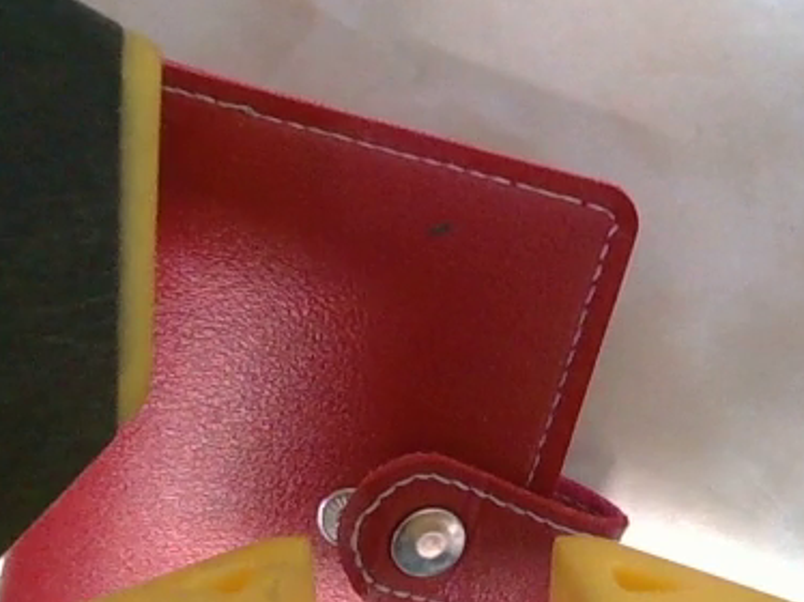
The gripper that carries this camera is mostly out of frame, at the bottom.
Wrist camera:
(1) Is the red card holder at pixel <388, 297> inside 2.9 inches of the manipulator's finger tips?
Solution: yes
